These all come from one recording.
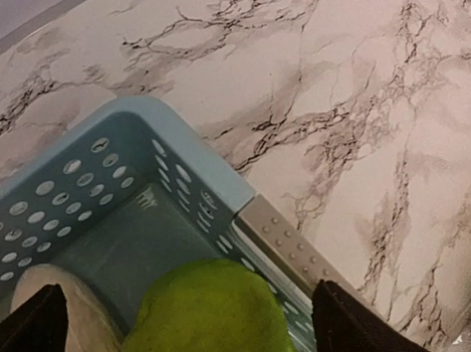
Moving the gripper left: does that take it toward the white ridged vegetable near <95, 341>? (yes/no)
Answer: yes
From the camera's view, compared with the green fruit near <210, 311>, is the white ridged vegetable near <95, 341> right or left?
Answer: left
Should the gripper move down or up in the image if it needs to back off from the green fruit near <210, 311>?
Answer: up
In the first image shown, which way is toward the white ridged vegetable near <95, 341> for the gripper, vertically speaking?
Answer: down
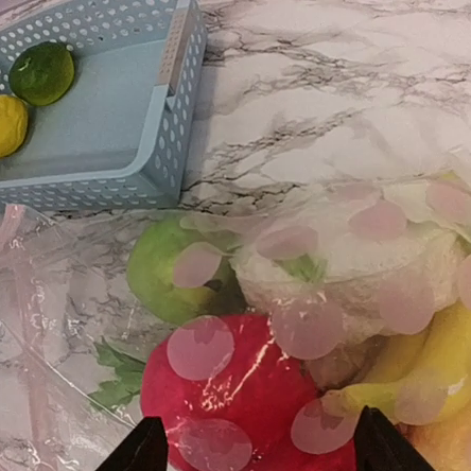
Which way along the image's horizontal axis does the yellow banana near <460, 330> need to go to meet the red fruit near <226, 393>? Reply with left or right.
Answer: left
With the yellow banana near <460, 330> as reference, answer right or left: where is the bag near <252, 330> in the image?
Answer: left
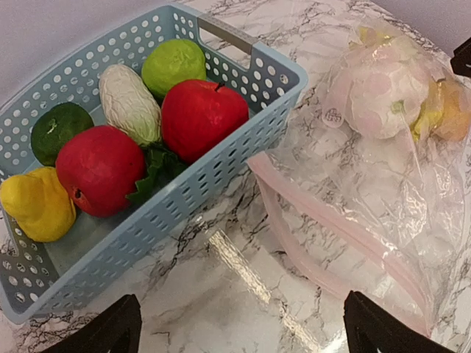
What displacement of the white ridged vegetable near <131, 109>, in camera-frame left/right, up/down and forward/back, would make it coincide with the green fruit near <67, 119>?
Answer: left: 71 millimeters, down: 4 millimeters, back: 5 millimeters
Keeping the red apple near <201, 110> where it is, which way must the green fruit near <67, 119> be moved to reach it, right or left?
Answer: right
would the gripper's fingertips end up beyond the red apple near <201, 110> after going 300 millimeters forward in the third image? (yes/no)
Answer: yes
